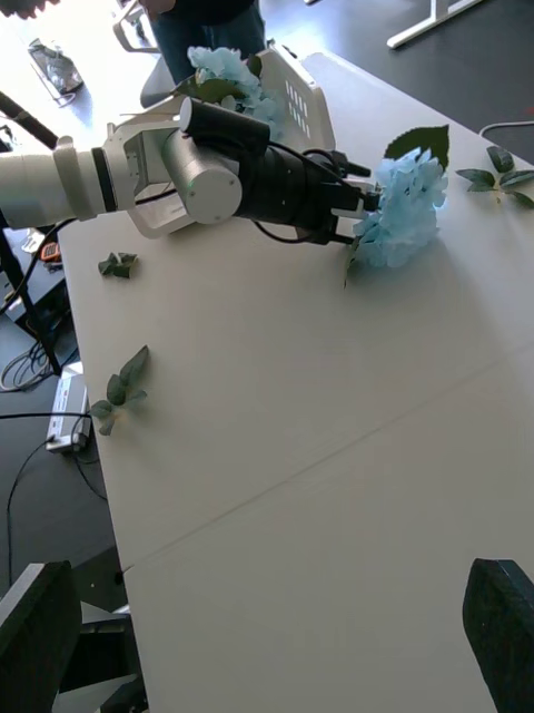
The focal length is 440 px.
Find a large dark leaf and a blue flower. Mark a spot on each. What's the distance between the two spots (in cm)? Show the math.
Large dark leaf: at (438, 139), depth ≈ 54.9 cm
Blue flower: at (411, 196), depth ≈ 52.5 cm
Offset across the image ≈ 9.3 cm
Depth offset = 54.9 − 52.5 = 2.4 cm
Total distance = √(offset across the image² + depth offset²) = √(9.3² + 2.4²) = 9.6 cm
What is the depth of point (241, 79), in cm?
75.9
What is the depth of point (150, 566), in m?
0.478
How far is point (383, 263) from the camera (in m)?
0.591
